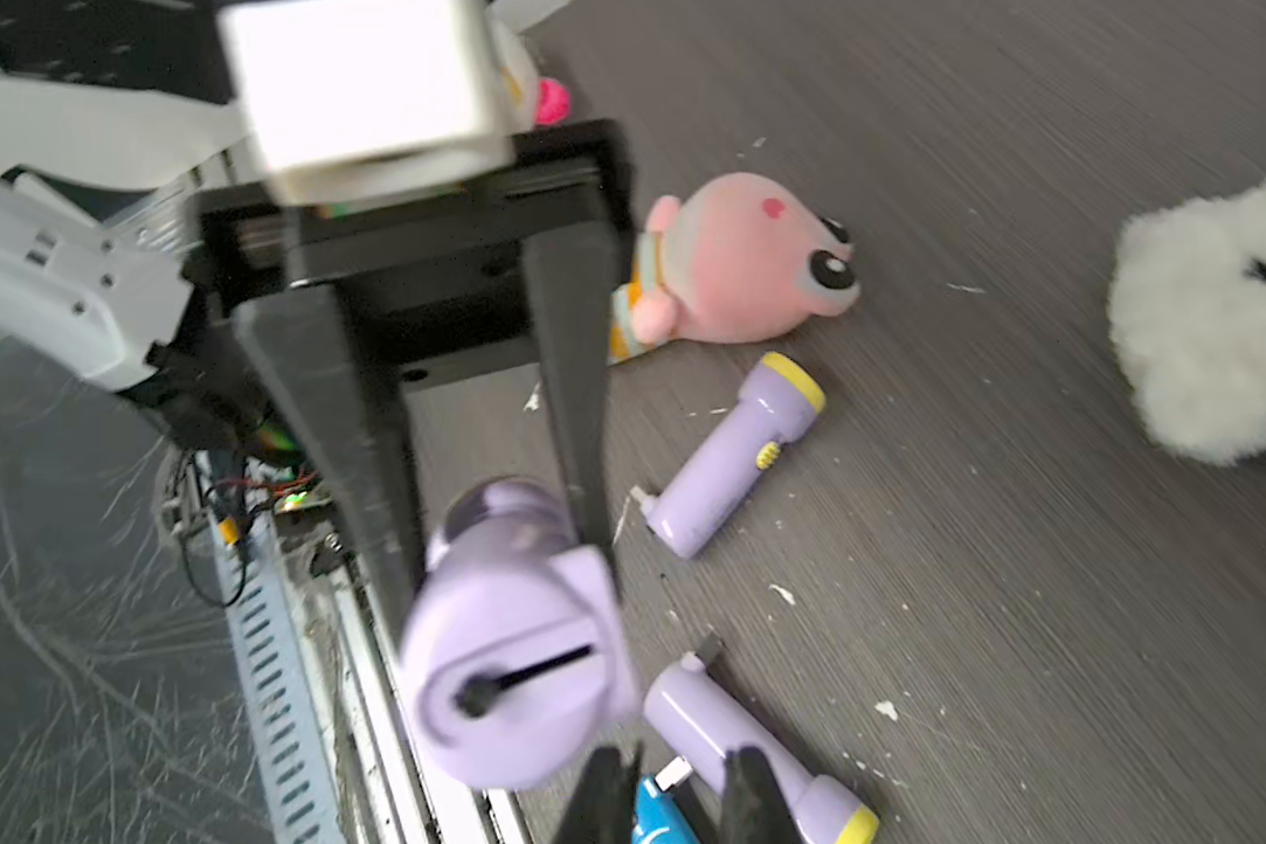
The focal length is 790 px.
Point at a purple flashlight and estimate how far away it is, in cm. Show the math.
Location: (777, 403)
Edges: (656, 533), (806, 373)
Size in the image = √((806 - 656)² + (533 - 373)²) = 219 px
True size ≈ 12.0 cm
Distance = focal length × true size / size in the image = 790 × 12.0 / 219 = 43.3 cm
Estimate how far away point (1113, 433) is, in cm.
44.0
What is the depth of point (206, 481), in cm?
54.5
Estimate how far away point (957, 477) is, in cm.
44.8
